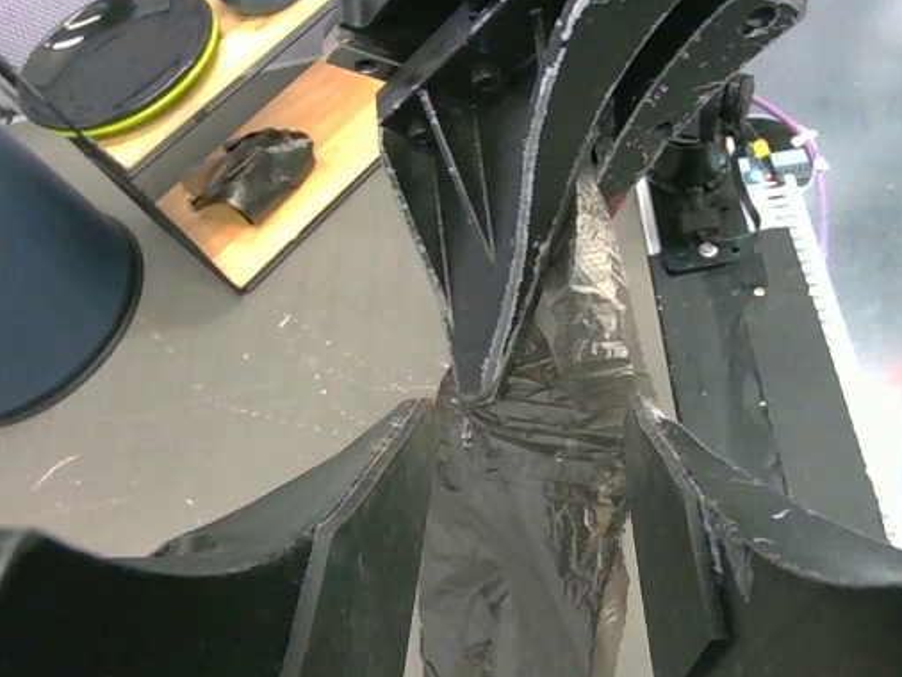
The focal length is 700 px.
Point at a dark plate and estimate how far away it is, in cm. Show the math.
Pixel: (122, 57)
Edges: (27, 115), (209, 6)
Apparent span = sqrt((209 - 27)^2 + (115 - 6)^2) = 212 px
True span: about 14.7 cm
Distance = focal length * true span / apparent span = 700 * 14.7 / 212 = 48.5 cm
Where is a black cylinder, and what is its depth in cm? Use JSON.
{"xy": [41, 275], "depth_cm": 54.7}
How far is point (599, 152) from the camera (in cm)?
16.3
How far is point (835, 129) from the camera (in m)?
0.590
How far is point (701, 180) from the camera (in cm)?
55.3
